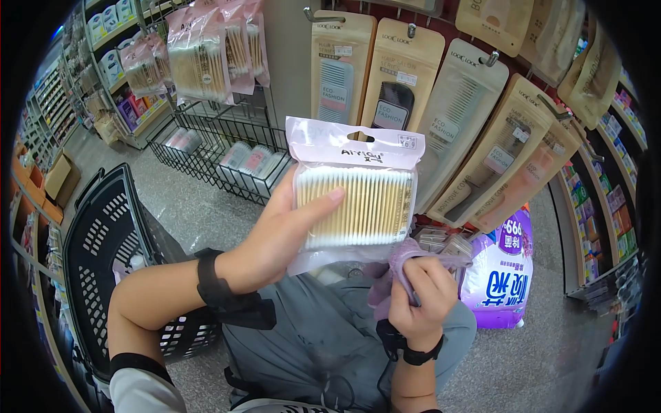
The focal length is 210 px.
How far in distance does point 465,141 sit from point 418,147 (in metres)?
0.067

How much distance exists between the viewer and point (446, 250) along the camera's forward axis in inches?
16.74

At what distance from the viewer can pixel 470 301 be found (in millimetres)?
450

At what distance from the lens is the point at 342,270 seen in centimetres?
61.9

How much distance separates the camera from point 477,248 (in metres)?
0.490

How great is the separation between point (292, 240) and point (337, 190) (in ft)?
0.191

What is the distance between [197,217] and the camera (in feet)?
2.318

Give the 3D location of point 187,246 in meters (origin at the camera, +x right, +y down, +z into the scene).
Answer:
(-0.541, 0.159, 0.645)

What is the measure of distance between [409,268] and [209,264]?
19.5cm

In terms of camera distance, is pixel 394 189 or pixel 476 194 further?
pixel 476 194

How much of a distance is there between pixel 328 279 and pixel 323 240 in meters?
0.375

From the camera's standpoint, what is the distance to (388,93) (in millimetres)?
232

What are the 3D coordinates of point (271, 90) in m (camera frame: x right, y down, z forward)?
(-0.099, -0.187, 0.304)

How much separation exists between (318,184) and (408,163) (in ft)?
0.316

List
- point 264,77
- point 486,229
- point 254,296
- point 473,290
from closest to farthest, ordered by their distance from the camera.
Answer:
point 254,296 < point 264,77 < point 486,229 < point 473,290

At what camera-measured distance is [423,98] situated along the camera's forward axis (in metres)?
0.192

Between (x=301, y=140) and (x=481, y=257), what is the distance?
57.2 centimetres

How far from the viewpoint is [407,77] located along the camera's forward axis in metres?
0.182

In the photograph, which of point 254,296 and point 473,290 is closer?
point 254,296

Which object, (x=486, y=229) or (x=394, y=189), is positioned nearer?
(x=394, y=189)

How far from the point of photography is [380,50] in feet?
0.572

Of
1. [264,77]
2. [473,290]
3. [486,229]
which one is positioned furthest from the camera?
[473,290]

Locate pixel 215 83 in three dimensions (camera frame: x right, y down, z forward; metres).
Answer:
(-0.138, -0.142, 0.192)
